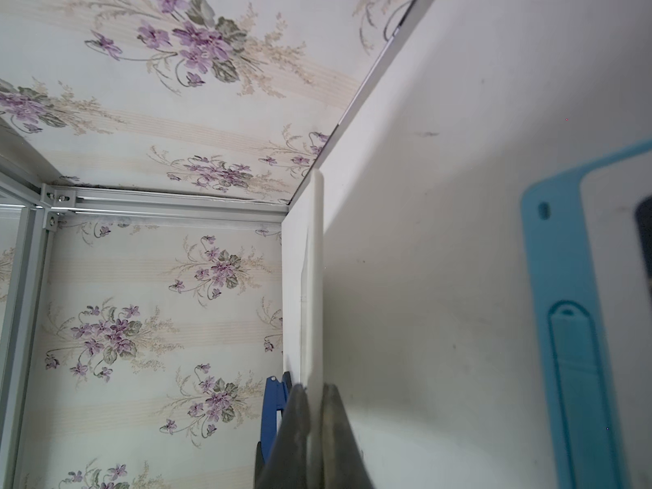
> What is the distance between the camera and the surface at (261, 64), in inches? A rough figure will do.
The depth is 9 inches.
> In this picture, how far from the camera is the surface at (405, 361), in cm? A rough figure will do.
Depth: 14 centimetres.
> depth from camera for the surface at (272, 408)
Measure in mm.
About 353 millimetres.
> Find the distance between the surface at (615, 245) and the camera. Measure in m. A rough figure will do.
Maybe 0.07 metres.
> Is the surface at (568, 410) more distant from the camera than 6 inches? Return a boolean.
False
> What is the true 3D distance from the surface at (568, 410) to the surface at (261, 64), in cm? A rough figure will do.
About 27 centimetres.
